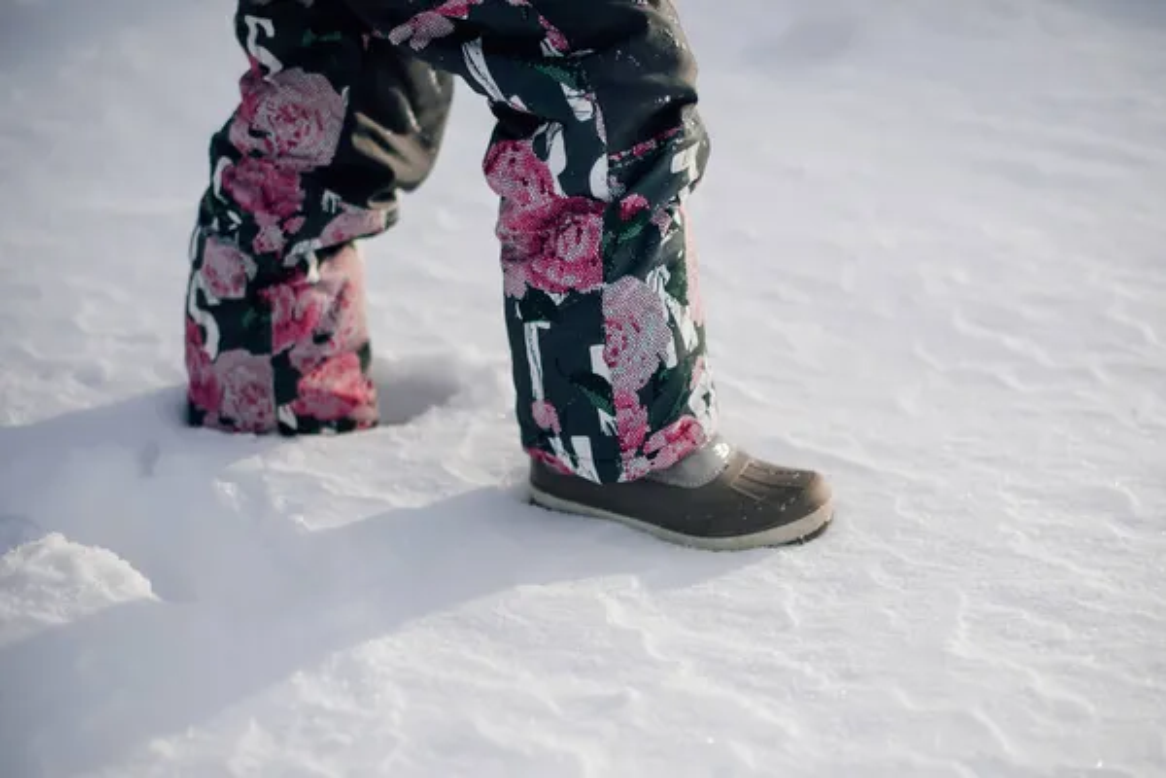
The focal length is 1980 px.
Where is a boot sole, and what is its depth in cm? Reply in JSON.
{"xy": [694, 541], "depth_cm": 181.0}
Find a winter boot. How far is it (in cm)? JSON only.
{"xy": [698, 498], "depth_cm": 180.9}
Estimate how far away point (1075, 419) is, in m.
2.011
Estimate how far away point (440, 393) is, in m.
2.157
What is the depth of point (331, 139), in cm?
187.3
